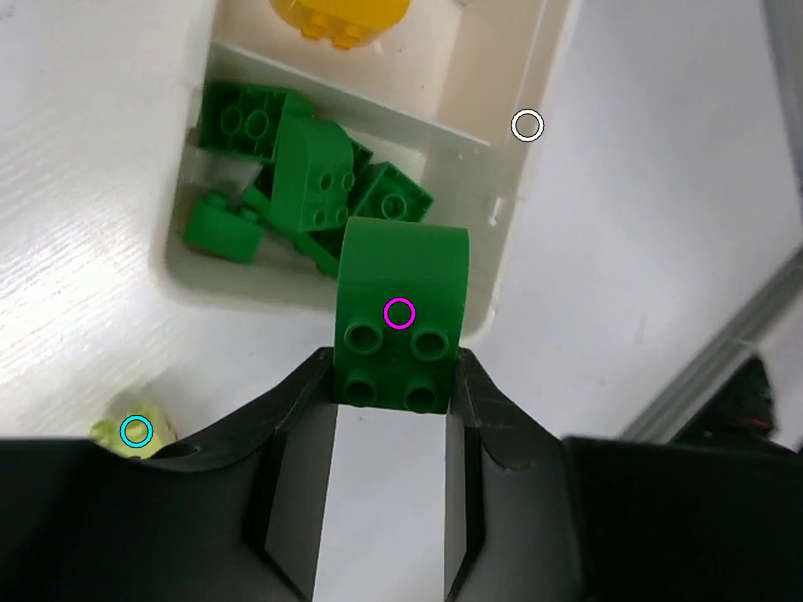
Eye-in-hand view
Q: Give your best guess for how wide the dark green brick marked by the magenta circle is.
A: 1.2 in or so.
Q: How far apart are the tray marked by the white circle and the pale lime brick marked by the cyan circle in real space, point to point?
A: 8.6 in or so.
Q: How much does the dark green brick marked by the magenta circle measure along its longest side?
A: Roughly 1.9 in at its longest.
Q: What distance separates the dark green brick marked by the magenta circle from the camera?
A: Close to 4.8 in.
